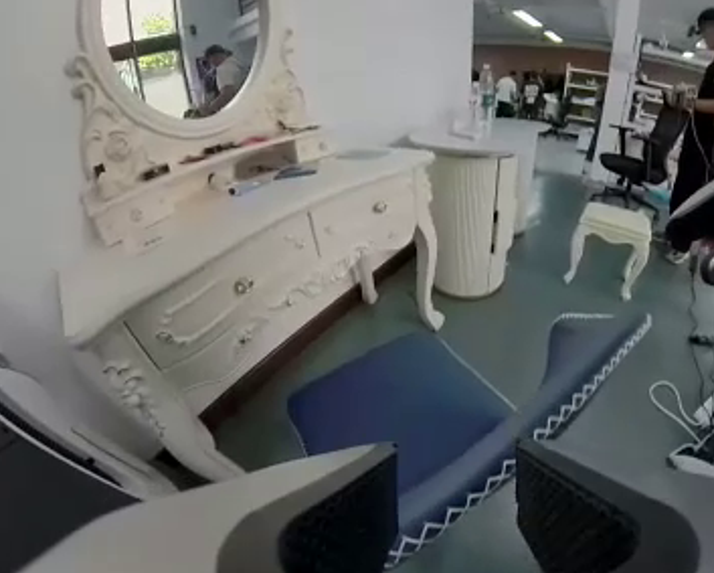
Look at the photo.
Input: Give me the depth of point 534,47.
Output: 361 centimetres
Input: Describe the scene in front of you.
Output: You are facing an ornate cream-coloured dressing table with a mirror above it, and a blue seat with white zigzag trim sits in front. Beside it is a rounded, ribbed white cabinet with plastic bottles on or near its top. Further back are a small white stool, a black office chair, shelves and several people in a large indoor space.
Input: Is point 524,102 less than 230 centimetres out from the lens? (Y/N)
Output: N
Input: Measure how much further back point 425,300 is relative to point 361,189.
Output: 47 centimetres
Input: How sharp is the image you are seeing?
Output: The image is somewhat soft, and fine details such as the small items on the dressing table are hard to make out.
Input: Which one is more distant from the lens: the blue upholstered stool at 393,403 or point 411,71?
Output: point 411,71
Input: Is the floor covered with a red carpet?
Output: No, the floor is a smooth grey-green surface.
